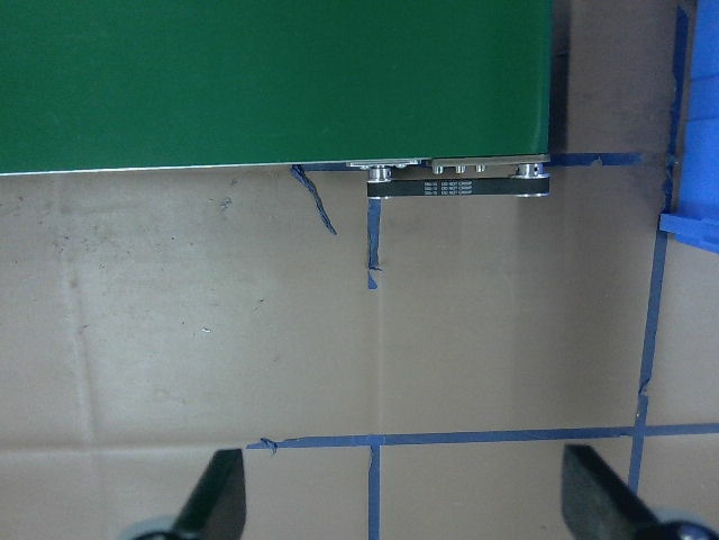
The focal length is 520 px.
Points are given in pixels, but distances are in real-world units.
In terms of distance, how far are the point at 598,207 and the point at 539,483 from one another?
254 millimetres

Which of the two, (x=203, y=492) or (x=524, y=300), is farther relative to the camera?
(x=524, y=300)

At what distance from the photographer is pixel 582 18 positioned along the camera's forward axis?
0.396 m

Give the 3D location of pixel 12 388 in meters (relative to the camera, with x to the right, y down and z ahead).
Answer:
(-0.299, 0.102, 0.446)

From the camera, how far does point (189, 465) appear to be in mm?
466

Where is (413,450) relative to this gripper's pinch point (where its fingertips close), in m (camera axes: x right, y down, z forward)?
(0.035, 0.104, 0.309)

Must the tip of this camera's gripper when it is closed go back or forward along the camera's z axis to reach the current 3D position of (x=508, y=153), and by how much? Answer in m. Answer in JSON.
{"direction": "forward", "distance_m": 0.189}

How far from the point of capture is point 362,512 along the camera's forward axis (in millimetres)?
481

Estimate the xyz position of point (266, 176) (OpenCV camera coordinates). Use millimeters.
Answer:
(-75, -74, 415)

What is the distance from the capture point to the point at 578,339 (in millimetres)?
452

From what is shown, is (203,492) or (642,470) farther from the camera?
(642,470)

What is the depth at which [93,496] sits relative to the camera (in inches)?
18.51

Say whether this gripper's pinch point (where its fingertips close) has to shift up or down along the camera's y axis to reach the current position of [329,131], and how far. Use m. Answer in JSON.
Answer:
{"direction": "up", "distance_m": 0.149}

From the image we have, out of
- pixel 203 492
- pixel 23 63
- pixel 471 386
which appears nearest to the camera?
pixel 203 492

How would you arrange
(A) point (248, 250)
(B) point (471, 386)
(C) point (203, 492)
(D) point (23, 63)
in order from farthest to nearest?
(B) point (471, 386), (A) point (248, 250), (D) point (23, 63), (C) point (203, 492)

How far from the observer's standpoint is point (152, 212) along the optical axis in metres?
0.418

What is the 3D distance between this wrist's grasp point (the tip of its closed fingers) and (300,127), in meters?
0.243

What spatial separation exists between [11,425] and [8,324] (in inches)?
3.67

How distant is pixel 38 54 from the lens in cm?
32.9

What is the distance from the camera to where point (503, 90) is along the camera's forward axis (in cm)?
34.2

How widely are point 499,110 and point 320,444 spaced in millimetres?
314

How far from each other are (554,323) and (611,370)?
0.070 metres

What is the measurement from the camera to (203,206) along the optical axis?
0.418 meters

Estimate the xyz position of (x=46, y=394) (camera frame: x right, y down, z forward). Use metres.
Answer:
(-0.271, 0.107, 0.448)

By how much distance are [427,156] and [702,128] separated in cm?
22.2

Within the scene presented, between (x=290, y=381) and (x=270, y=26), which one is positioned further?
(x=290, y=381)

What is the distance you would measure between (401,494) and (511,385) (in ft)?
0.466
